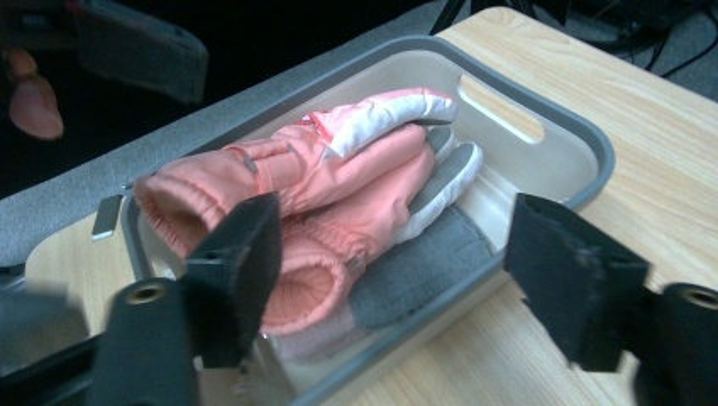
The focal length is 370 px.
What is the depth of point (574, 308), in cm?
7.1
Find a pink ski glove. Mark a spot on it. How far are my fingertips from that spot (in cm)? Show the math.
Where the fingertips would meet: pixel (387, 224), depth ≈ 11.2 cm
Pink ski glove: pixel (290, 163), depth ≈ 18.5 cm
Forward = object depth - fingertip depth = 18.5 - 11.2 = 7.3 cm
Right of the fingertips ≈ -4.3 cm
Down from the fingertips ≈ -2.6 cm
Total distance = √(forward² + right² + down²) = √(7.3² + (-4.3)² + (-2.6)²) = 8.9 cm
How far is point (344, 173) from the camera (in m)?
0.20
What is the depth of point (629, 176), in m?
0.29
